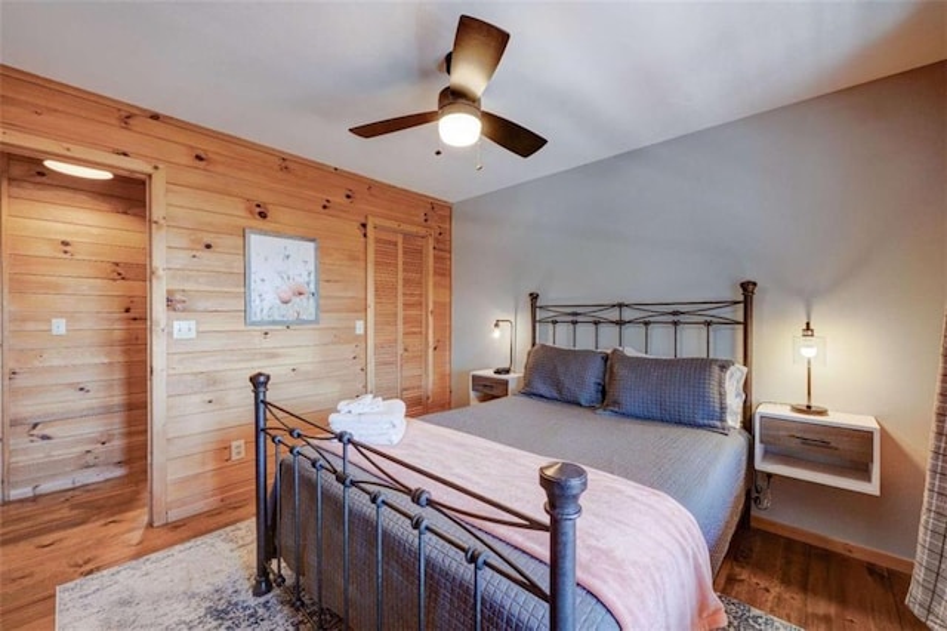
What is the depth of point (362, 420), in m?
1.826
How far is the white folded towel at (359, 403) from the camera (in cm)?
194.8
